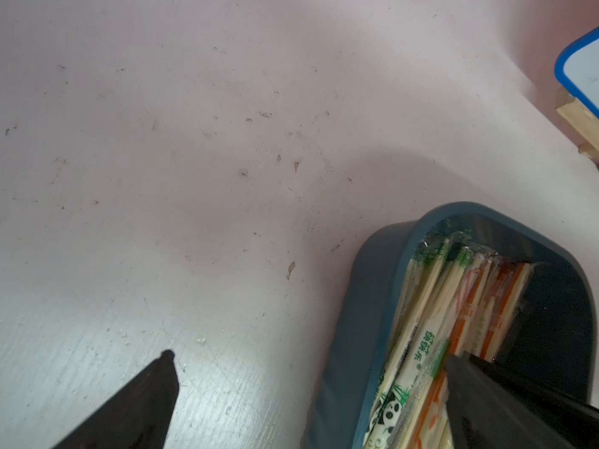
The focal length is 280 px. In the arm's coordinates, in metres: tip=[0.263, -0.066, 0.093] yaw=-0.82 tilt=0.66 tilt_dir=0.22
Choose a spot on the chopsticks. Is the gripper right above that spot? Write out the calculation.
Chopsticks: at (427, 316)
Spot straight below the gripper: (256, 316)
Error right in the picture ≈ 0.113 m
Error up in the picture ≈ -0.006 m
Picture right, in the arm's axes = (cos(yaw), sin(yaw)) = (cos(-0.82), sin(-0.82)) = (0.682, -0.731)
Picture up, in the arm's axes = (-sin(yaw), cos(yaw)) = (0.731, 0.682)
Move = error right × picture right + error up × picture up = 0.113 × (0.682, -0.731) + (-0.006) × (0.731, 0.682) = (0.073, -0.087) m
Target = tip + move = (0.263, -0.066) + (0.073, -0.087) = (0.336, -0.153) m
Distance to move = √(0.073² + (-0.087)²) = 0.114 m
Lined up (within 0.02 m)? 0.114 ≥ 0.02, so no
